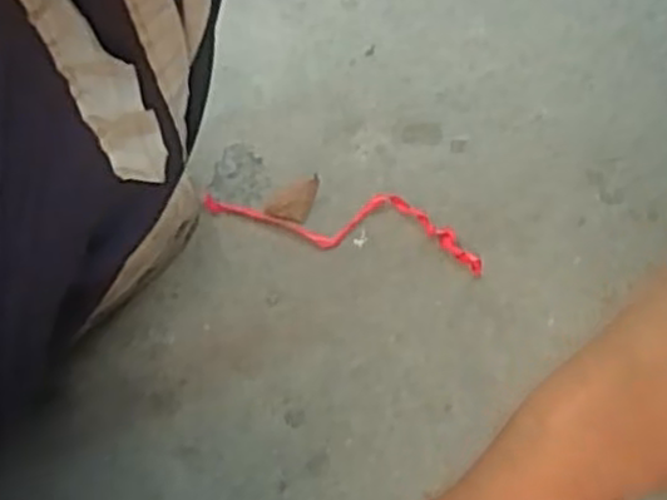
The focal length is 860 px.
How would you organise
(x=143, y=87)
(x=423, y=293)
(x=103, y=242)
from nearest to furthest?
(x=143, y=87), (x=103, y=242), (x=423, y=293)

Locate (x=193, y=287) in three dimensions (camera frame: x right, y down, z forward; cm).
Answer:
(-10.1, 2.7, 65.5)

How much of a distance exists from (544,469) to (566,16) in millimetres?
503

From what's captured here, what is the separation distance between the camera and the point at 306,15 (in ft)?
2.222

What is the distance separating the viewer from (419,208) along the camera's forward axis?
64.0 centimetres

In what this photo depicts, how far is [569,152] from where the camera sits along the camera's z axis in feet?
2.072

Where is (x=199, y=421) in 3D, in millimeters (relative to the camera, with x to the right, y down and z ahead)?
(-93, 122, 639)

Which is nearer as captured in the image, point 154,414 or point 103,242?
point 103,242

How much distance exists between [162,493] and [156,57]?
410 millimetres

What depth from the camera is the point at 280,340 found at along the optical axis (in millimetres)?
641

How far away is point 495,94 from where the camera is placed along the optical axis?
64.5 centimetres

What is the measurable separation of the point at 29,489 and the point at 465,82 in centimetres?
43.0

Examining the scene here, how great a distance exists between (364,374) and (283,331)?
0.067 metres

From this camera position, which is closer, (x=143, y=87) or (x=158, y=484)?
(x=143, y=87)

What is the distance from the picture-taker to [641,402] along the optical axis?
0.681ft

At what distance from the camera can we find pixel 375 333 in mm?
629

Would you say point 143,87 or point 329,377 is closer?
point 143,87

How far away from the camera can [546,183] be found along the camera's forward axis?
2.065ft

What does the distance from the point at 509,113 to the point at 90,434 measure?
1.260 ft

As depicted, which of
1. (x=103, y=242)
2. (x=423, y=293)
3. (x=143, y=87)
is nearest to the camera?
(x=143, y=87)

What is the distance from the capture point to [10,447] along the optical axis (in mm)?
649

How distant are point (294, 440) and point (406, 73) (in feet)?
0.938

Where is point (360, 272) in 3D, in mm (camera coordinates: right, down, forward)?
(21, 16, 641)
